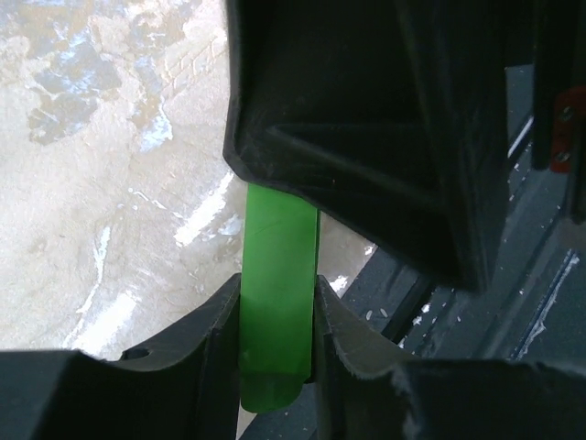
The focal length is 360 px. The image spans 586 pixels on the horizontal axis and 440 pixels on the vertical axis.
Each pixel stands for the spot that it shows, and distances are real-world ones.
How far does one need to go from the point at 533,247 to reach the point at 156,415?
0.237 m

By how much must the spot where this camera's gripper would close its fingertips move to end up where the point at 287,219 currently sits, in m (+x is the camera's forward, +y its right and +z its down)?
(-0.030, 0.004, -0.026)

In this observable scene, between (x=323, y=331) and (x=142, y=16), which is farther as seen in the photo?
(x=142, y=16)

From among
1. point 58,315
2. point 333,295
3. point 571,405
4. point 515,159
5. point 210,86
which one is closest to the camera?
point 571,405

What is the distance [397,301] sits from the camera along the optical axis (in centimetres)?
21.3

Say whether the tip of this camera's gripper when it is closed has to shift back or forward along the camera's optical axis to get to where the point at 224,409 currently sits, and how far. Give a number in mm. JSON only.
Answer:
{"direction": "back", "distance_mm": 60}

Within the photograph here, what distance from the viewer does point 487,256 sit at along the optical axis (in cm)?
6.1

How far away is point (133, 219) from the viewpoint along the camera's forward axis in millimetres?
191

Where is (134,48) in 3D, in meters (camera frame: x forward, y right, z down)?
(0.206, -0.096, -0.102)

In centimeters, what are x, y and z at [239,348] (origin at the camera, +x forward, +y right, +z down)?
(10.9, -1.8, 3.9)

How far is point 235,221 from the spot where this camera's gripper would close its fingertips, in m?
0.063

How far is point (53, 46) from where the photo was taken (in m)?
0.199

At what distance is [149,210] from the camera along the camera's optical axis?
7.60 inches

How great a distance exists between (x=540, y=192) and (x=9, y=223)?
1.013 feet

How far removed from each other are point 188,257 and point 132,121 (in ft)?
0.272

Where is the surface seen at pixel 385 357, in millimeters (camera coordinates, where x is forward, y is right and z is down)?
(70, 17, 26)

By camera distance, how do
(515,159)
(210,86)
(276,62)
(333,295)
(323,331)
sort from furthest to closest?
(515,159) → (210,86) → (333,295) → (323,331) → (276,62)

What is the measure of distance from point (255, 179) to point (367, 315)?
0.471 feet

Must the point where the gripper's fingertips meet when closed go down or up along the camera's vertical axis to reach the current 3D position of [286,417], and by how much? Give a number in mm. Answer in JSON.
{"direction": "down", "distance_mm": 82}

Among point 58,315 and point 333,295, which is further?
point 58,315

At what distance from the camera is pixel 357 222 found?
0.081 m

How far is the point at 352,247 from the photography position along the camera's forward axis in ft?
0.678

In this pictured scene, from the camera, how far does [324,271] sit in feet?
0.664

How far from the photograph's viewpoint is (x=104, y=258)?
0.609ft

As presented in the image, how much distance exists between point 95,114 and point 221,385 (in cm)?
17.7

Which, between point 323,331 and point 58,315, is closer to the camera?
point 323,331

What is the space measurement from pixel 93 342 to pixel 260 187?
131mm
